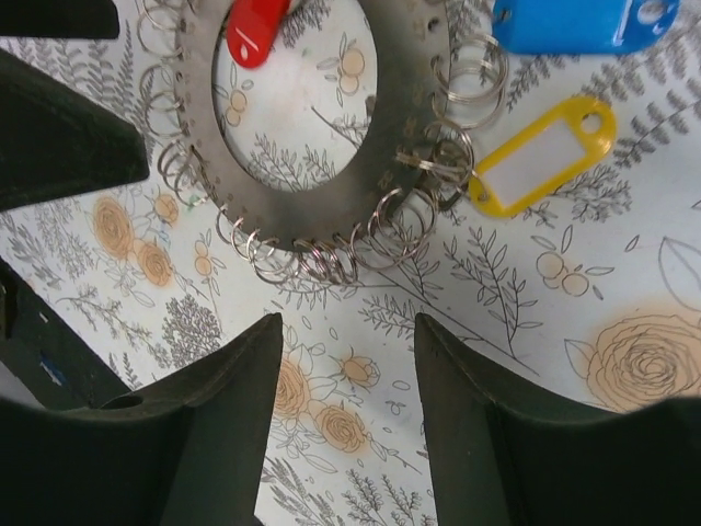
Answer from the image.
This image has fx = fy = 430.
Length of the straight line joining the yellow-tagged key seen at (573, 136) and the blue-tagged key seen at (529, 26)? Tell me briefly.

Best guess: 36 mm.

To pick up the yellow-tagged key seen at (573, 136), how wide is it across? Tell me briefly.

roughly 22 mm

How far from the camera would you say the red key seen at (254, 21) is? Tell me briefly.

Roughly 174 mm.

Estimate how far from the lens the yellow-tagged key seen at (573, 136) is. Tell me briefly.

Roughly 136 mm from the viewpoint.

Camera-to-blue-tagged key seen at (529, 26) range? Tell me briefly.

About 129 mm from the camera.

